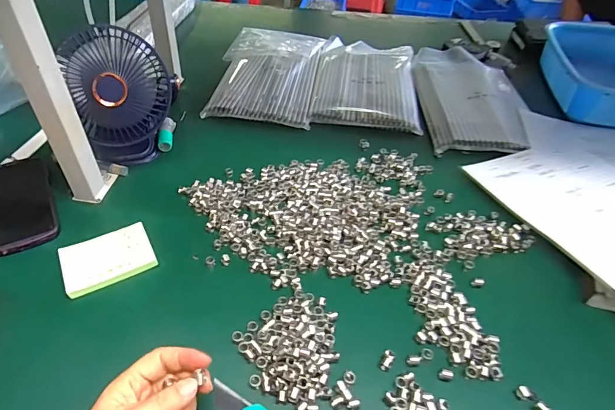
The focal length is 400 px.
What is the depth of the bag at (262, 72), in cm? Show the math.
Opposite edges: (200, 117), (341, 42)
Real size ≈ 31.5 cm
Apparent size = √((341 - 200)² + (117 - 42)²) = 160 px
Distance from the camera = focal length · real size / apparent size = 400 · 31.5 / 160 = 78.8 cm
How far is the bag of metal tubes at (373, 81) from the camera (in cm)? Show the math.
Opposite edges: (311, 98), (416, 98)
Real size ≈ 20.4 cm
Apparent size = 416 - 311 = 105 px
Distance from the camera = focal length · real size / apparent size = 400 · 20.4 / 105 = 77.7 cm
